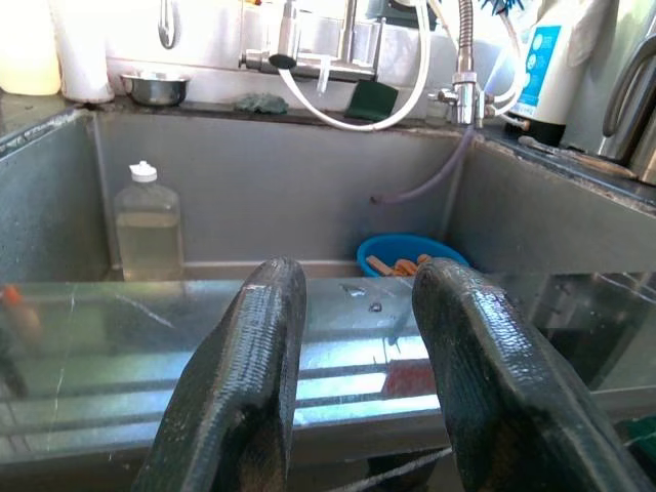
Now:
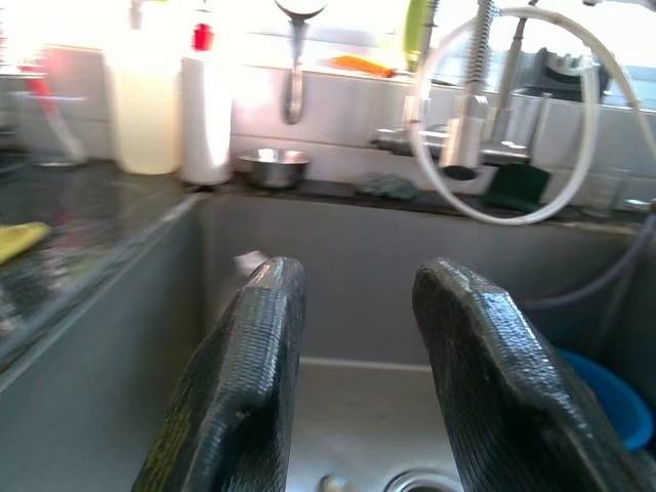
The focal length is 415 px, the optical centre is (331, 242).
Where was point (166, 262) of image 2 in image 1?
[57, 160]
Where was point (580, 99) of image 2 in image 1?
[417, 27]
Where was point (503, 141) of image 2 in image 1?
[353, 60]
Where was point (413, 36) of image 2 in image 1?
out of view
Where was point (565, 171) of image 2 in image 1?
[409, 89]
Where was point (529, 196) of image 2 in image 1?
[383, 110]
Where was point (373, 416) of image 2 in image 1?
hidden
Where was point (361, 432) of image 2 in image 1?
hidden
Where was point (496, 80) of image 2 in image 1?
[343, 7]
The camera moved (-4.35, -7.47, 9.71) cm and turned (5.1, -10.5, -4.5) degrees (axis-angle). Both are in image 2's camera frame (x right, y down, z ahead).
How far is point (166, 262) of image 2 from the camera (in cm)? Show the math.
Same point in image 1: (57, 160)
Lens distortion: small
Corrected for the turn = (57, 160) rotated by (-5.1, 10.5, 4.5) degrees = (163, 187)
Parallax in y = 187 - 262 = -75 px
Pixels from centre = 187 - 242 = -55 px
Depth = (focal length × move down - pixels from centre × move ahead) / parallax = (415 × (-7.47) - (-55) × 9.71) / (-75) = (-3100.05 - (-534.05)) / (-75) = -2566 / (-75) = 34.2 cm
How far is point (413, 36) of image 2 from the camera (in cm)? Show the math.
Same point in image 1: out of view, so can't triangulate
Estimated depth ≈ 43.8 cm
